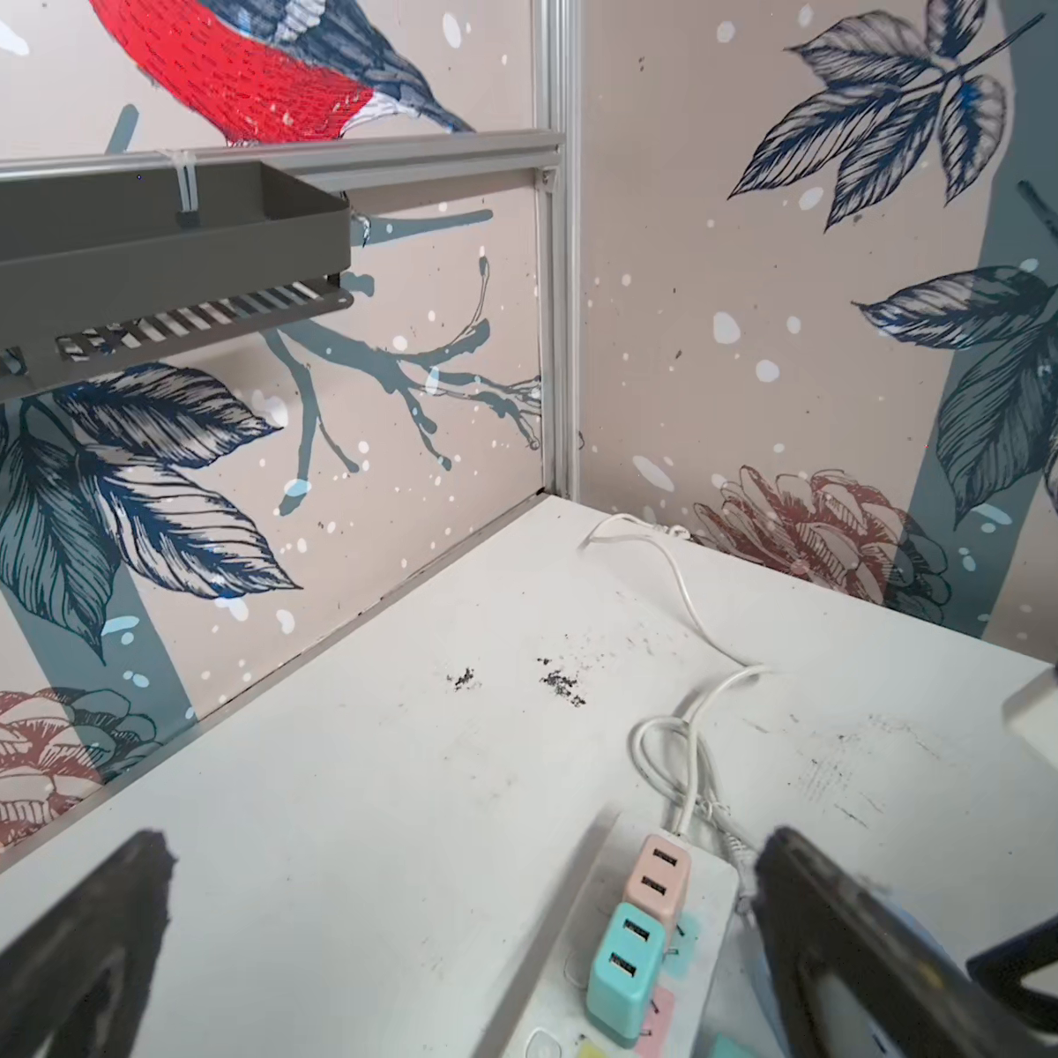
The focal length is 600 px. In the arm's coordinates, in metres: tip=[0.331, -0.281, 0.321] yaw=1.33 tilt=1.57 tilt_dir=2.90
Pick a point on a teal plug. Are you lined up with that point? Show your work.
Teal plug: at (630, 949)
Spot straight below the gripper: below the picture
Gap right in the picture ≈ 0.064 m
Gap up in the picture ≈ 0.110 m
Picture right, in the arm's axes = (cos(yaw), sin(yaw)) = (cos(1.33), sin(1.33)) = (0.238, 0.971)
Picture up, in the arm's axes = (-sin(yaw), cos(yaw)) = (-0.971, 0.238)
Move = gap right × picture right + gap up × picture up = 0.064 × (0.238, 0.971) + 0.110 × (-0.971, 0.238) = (-0.092, 0.088) m
Goal = tip + move = (0.331, -0.281) + (-0.092, 0.088) = (0.239, -0.193) m
Length of the move = √((-0.092)² + 0.088²) = 0.127 m
Lined up (within 0.02 m)? 0.127 ≥ 0.02, so no
